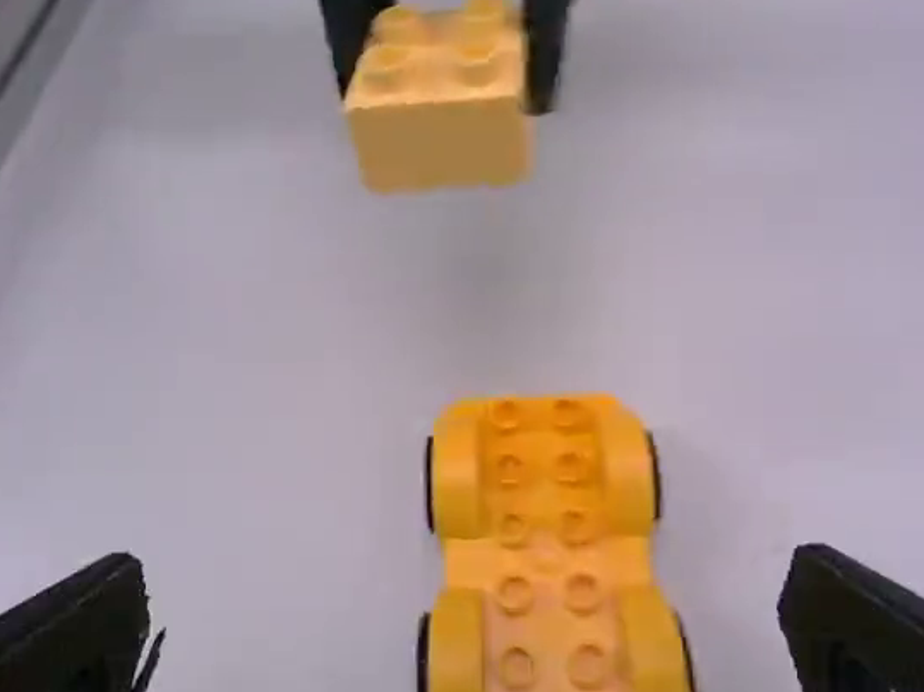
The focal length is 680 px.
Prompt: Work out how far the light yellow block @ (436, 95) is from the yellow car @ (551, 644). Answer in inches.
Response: 4.6 inches

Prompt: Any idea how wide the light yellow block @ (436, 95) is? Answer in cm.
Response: 3.1 centimetres

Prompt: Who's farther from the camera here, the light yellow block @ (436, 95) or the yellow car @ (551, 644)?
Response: The yellow car

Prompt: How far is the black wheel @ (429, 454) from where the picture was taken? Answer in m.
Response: 0.178 metres

